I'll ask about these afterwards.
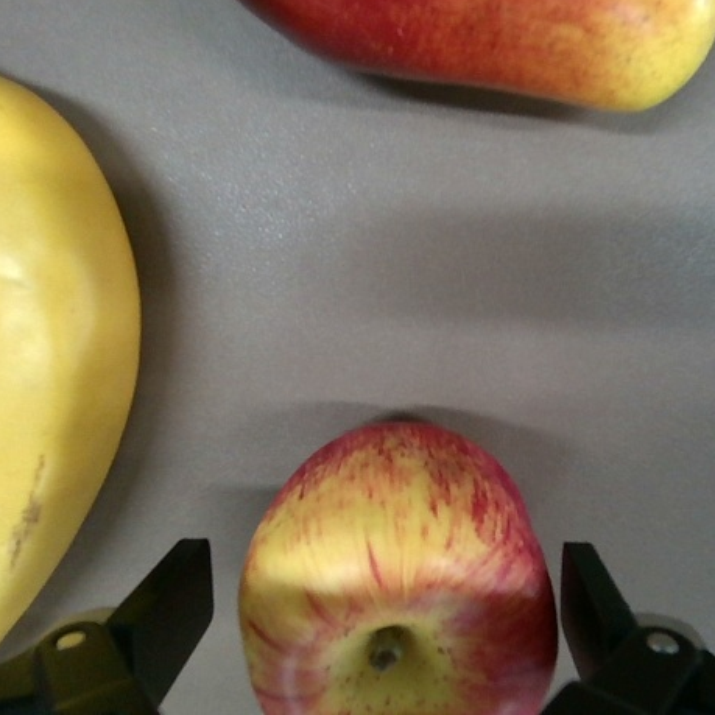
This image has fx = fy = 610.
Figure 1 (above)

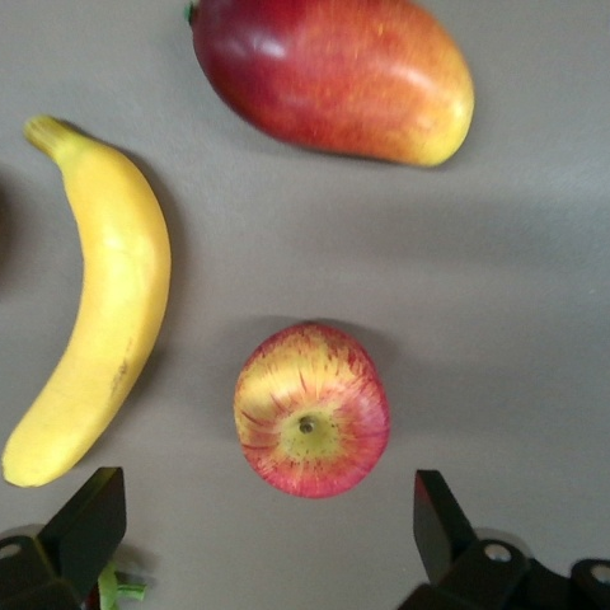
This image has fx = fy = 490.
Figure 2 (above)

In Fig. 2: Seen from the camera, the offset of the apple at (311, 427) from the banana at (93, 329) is 10.0 cm right, 4.0 cm down and 2.0 cm back.
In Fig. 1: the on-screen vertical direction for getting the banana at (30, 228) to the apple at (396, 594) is down
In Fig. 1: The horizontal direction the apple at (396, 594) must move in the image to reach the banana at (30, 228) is left.
